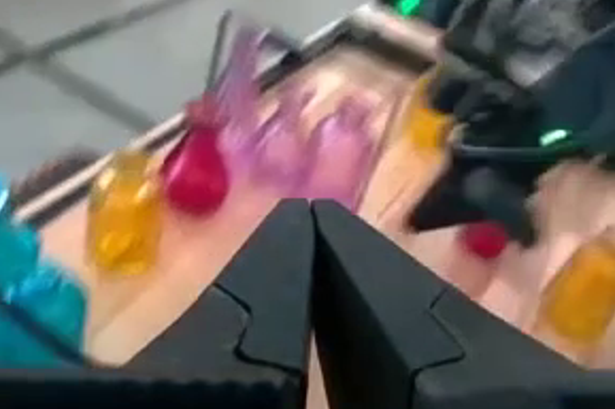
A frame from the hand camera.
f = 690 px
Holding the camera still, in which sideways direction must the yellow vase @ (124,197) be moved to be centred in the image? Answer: right
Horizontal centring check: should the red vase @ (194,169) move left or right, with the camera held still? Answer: right
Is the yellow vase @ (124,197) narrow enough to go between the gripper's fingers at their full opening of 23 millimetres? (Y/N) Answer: N
